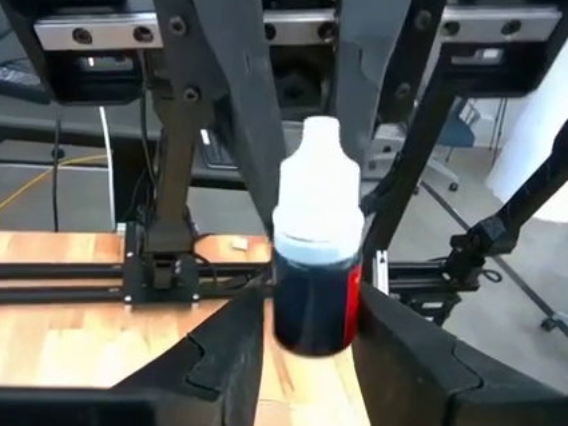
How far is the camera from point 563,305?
7.494 feet

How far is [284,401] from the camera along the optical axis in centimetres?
60.5

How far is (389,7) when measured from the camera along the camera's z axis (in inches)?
4.80

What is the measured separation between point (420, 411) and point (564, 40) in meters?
0.145

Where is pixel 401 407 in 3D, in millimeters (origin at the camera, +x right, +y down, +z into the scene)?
(21, 34, 76)

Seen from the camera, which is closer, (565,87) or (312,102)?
(312,102)

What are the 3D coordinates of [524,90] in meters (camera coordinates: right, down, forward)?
(0.094, -0.048, 0.174)

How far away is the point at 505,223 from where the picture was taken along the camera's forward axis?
775mm

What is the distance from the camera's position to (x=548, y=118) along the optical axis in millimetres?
2723

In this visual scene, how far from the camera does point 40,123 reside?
82.3 centimetres

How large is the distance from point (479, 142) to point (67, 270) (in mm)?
3530

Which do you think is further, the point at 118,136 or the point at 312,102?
the point at 118,136

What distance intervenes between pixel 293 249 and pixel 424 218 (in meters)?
2.795

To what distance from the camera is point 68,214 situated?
2.064 metres

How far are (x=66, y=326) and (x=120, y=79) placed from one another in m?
0.568

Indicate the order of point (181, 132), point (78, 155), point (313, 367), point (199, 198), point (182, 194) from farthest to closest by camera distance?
1. point (78, 155)
2. point (199, 198)
3. point (313, 367)
4. point (182, 194)
5. point (181, 132)

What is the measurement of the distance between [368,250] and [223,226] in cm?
141.7

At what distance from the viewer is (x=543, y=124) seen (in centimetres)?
275.8

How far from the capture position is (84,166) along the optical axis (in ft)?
8.039

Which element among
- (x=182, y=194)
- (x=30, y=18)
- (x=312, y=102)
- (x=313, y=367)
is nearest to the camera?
(x=30, y=18)

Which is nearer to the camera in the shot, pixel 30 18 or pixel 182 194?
pixel 30 18

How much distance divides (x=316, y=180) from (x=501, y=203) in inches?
131.64

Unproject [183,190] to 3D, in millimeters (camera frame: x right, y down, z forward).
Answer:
(-132, -29, 566)
